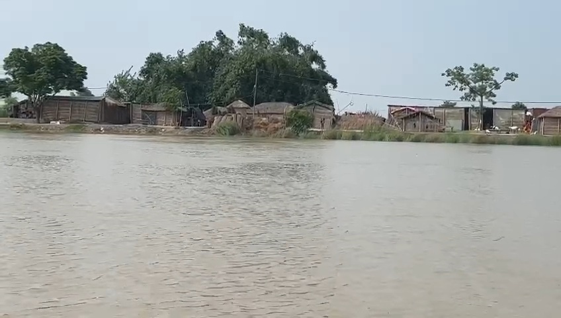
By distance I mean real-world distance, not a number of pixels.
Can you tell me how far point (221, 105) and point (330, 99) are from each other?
29.6 feet

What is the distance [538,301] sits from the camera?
4.99 meters

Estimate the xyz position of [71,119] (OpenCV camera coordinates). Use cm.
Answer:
(-1452, -273, 4581)

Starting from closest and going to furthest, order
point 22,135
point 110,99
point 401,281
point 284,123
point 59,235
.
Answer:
point 401,281
point 59,235
point 22,135
point 284,123
point 110,99

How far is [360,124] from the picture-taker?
42.1 meters

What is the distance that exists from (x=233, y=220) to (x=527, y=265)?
3.51 meters

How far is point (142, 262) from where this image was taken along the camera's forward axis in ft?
19.1

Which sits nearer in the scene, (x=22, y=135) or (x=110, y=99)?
(x=22, y=135)

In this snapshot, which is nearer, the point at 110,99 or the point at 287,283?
the point at 287,283

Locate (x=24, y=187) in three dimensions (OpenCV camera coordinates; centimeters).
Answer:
(-422, 46, 1088)

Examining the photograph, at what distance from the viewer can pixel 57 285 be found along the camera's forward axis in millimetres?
4973

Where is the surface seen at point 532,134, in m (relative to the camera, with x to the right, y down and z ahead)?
(15.73, -1.55, 41.28)

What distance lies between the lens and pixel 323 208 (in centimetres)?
957

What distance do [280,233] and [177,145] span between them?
20278mm

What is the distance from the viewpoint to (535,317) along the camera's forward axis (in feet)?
15.1

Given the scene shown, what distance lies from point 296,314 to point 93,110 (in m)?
44.0

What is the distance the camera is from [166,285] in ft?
16.6

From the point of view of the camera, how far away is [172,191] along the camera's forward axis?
11.0m

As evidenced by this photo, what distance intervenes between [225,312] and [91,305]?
920mm

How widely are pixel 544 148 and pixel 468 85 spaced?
2403 centimetres

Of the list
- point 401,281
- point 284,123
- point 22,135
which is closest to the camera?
point 401,281

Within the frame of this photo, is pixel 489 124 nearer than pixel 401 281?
No

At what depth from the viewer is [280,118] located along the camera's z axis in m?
41.9
